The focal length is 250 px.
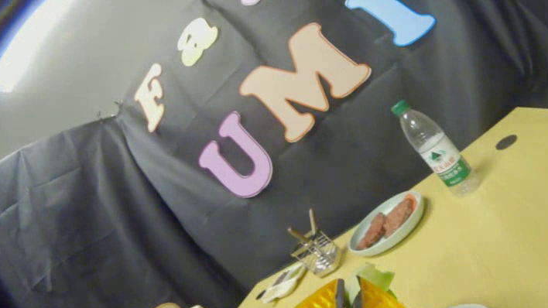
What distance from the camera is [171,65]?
1137mm

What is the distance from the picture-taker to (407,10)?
61.5 centimetres

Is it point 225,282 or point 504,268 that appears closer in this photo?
point 504,268

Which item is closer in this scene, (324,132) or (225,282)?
(324,132)

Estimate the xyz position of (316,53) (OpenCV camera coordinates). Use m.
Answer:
(0.116, -0.390, 0.788)

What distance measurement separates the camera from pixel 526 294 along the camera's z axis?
0.106m

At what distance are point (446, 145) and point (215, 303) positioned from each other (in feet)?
3.728

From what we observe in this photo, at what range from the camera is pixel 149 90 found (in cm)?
124.3

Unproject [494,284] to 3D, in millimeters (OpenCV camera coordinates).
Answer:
(218, 155, 153)

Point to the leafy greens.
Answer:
(374,277)

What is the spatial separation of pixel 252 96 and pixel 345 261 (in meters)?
0.708

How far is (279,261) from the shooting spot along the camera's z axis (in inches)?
39.08

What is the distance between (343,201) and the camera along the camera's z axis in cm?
82.6

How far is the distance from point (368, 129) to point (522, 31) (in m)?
0.673

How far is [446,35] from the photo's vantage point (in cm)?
56.4

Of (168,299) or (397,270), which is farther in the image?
(168,299)

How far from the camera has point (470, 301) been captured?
162mm

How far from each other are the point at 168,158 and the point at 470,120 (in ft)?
4.149
